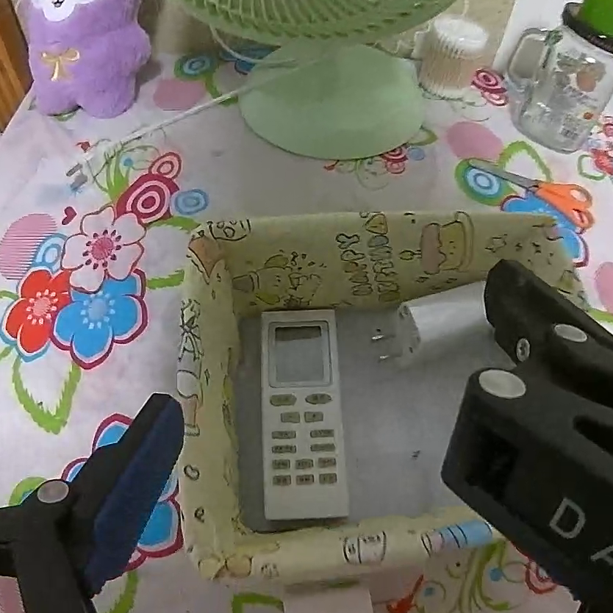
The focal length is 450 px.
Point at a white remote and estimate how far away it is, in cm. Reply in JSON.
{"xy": [305, 483], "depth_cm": 21.8}
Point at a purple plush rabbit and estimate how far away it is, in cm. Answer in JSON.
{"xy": [89, 45], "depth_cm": 32.0}
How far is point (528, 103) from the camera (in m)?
0.388
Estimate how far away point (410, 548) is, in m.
0.143
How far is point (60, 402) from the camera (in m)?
0.250
